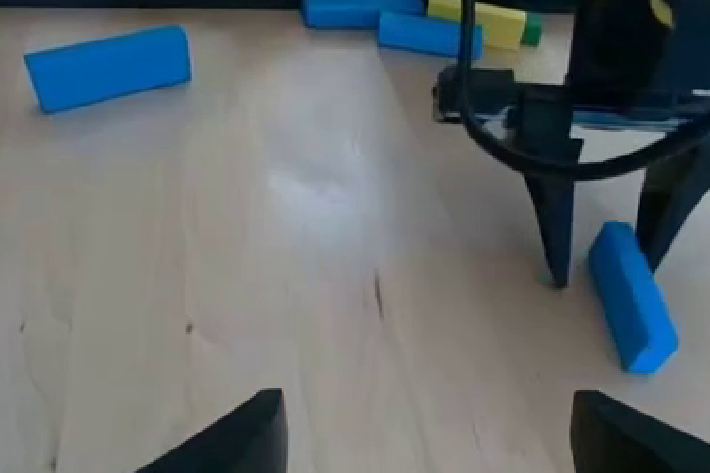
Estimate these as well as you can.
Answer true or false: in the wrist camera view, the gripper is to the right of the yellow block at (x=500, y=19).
False
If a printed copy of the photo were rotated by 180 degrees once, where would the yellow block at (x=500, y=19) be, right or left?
Left
